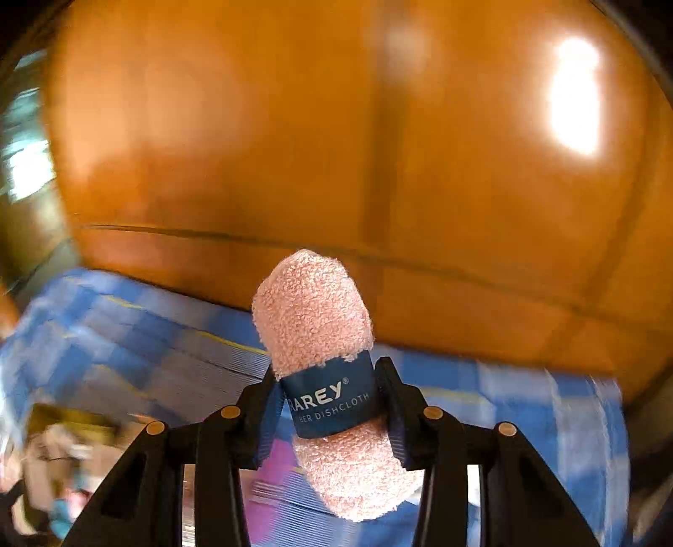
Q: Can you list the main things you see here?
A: Rolled cloth, black gripper, checked fabric, wooden panel, container of items
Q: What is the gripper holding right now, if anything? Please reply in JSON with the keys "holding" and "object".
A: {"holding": true, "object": "rolled pink dishcloth with a dark blue label band"}
Q: Find how much deeper the spot at 507,332 is than the spot at 494,244 in this image. [cm] Format: JSON
A: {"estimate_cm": 8}
Q: Could you check which is nearer to the camera, the spot at 443,108 or the spot at 536,402? Format: JSON
A: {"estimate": "spot at 443,108"}
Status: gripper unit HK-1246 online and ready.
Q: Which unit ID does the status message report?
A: HK-1246
Q: From the camera's point of view, which is nearer: the bed located at 126,336 or the pink dishcloth located at 313,319? Format: JSON
A: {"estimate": "pink dishcloth"}
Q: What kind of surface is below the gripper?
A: A blue checked cloth, like a bedspread
Q: What is the distance between the bed located at 126,336 and the pink dishcloth located at 313,319, measured point to point? [cm] Format: JSON
A: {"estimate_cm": 51}
